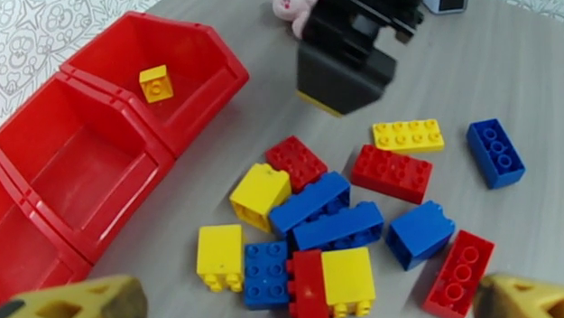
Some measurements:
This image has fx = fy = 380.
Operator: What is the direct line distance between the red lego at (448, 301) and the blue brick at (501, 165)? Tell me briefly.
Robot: Around 13.1 centimetres.
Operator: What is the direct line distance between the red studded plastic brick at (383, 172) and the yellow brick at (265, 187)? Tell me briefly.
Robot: Around 9.4 centimetres.
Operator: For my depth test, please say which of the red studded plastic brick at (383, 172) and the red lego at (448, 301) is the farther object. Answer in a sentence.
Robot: The red studded plastic brick is the more distant one.
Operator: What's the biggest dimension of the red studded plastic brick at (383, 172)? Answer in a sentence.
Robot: I make the red studded plastic brick at (383, 172) about 6.1 centimetres.
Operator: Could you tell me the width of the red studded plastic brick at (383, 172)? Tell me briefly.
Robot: 3.4 centimetres
